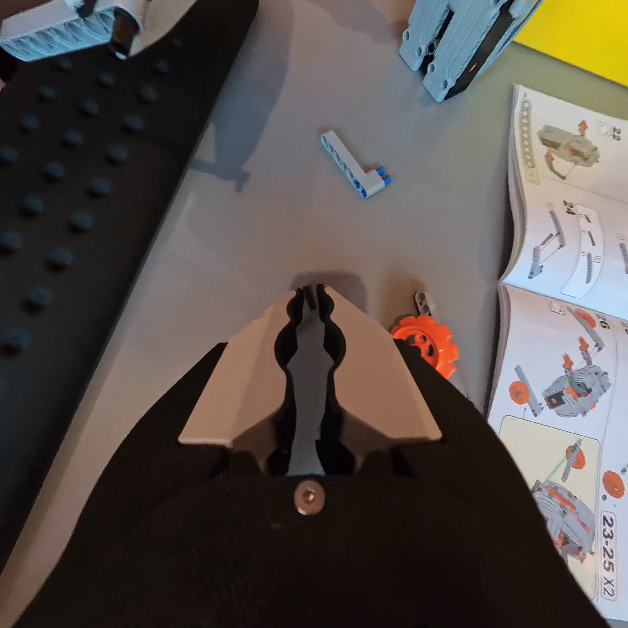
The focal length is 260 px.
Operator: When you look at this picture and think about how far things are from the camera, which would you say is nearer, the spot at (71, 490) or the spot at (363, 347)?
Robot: Checking the spot at (71, 490) against the spot at (363, 347), the one with less depth is the spot at (363, 347).
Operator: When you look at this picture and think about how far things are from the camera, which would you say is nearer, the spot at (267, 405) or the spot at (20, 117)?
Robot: Checking the spot at (267, 405) against the spot at (20, 117), the one with less depth is the spot at (267, 405).
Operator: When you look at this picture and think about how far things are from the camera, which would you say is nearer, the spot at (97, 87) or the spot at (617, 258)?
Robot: Checking the spot at (97, 87) against the spot at (617, 258), the one with less depth is the spot at (97, 87).
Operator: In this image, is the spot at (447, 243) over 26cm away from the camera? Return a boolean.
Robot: False
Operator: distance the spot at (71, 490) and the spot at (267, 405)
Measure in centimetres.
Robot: As the crow flies, the spot at (71, 490) to the spot at (267, 405) is 13.9cm.
